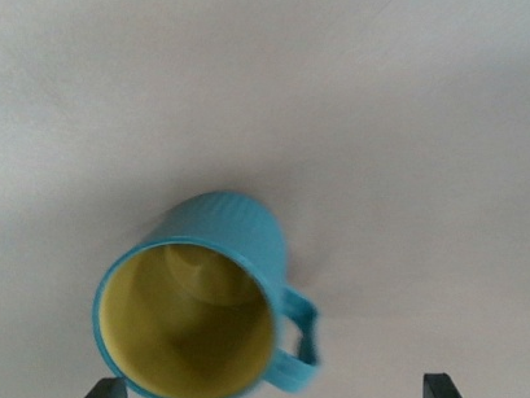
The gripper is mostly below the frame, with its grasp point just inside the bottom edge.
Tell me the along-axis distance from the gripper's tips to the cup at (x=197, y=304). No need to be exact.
About 14 cm.

